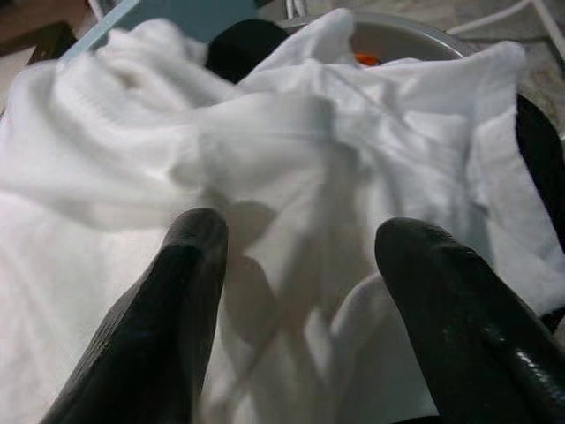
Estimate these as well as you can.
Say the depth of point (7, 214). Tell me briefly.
Roughly 12.3 cm.
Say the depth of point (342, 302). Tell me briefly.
Roughly 11.7 cm.
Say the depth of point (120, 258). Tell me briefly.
Roughly 11.1 cm.
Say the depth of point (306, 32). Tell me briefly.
Roughly 21.6 cm.
